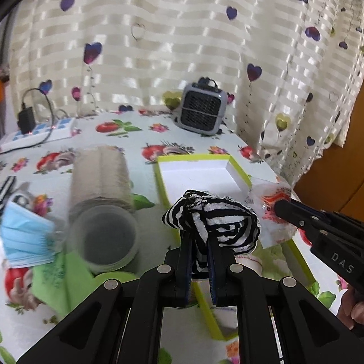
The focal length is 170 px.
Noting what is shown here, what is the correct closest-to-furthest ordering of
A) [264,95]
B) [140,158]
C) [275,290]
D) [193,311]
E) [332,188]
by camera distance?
1. [275,290]
2. [193,311]
3. [140,158]
4. [264,95]
5. [332,188]

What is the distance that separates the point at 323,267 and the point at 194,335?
0.809 ft

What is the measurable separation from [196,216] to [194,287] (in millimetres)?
104

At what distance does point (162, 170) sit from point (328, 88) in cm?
80.7

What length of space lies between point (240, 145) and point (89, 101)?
0.47m

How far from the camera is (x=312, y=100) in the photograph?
57.0cm

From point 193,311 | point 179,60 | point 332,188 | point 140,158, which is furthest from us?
point 332,188

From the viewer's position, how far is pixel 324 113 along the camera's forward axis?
539 mm

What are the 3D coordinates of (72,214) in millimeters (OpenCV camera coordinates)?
(-123, 34, 163)

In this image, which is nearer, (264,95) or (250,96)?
(264,95)

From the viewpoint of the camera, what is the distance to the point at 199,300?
0.15 meters

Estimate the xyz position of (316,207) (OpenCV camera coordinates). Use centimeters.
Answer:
(77.1, 13.9, 76.6)

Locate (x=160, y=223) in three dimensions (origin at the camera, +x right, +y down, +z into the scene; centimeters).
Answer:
(-3.0, 5.8, 23.3)

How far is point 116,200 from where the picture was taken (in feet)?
0.58

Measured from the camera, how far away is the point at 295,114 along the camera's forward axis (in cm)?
55.8

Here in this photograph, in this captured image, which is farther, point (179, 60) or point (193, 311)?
point (179, 60)

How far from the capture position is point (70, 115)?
440 mm

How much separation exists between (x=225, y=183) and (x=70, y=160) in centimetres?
31.6

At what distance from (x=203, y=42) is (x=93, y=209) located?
52.1cm

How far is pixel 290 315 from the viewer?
0.04 m

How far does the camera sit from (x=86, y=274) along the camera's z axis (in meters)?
0.16

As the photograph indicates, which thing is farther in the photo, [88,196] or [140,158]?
[140,158]

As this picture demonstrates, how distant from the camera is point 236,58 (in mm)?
446
